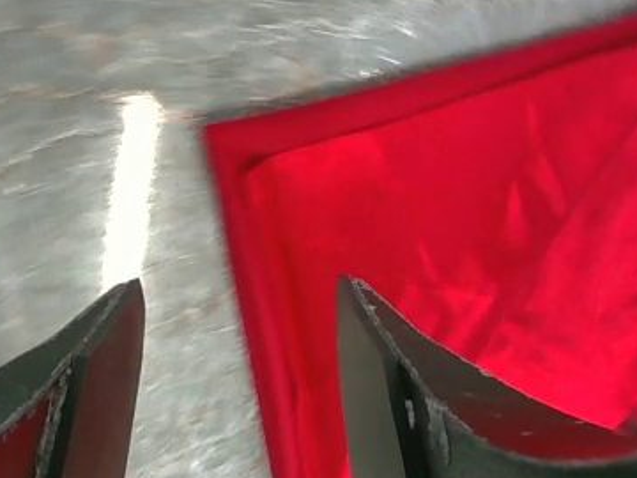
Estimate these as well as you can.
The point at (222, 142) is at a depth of 23 centimetres.
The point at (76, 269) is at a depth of 23 centimetres.
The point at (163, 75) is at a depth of 22 centimetres.
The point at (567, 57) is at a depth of 30 centimetres.
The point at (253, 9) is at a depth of 23 centimetres.
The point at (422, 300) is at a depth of 30 centimetres.
